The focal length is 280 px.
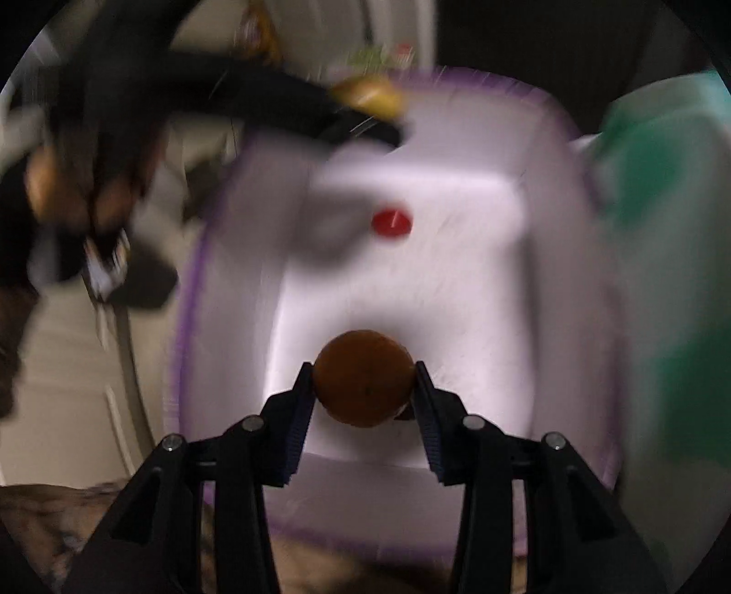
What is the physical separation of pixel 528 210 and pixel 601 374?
0.550 feet

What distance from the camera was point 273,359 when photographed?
0.779ft

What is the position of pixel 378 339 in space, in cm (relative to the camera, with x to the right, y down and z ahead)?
(0.4, 1.4, 10.3)

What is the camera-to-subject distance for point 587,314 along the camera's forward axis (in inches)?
5.49

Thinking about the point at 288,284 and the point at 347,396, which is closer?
the point at 347,396

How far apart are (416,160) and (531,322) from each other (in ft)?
0.603

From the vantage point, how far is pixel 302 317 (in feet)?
0.791

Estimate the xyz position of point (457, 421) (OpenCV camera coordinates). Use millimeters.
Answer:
(27, 36, 77)

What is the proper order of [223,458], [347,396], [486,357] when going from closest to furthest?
[223,458]
[347,396]
[486,357]

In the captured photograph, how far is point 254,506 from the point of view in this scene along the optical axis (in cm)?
4.5

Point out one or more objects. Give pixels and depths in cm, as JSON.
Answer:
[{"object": "white bin", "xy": [539, 256], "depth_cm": 20.9}]

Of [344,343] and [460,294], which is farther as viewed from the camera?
[460,294]

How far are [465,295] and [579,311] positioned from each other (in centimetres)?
9.4

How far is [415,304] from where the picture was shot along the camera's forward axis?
0.225m

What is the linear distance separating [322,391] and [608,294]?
0.529 feet

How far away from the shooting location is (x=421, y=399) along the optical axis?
0.095 metres

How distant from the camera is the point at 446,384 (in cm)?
20.8

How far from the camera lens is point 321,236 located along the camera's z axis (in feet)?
0.836
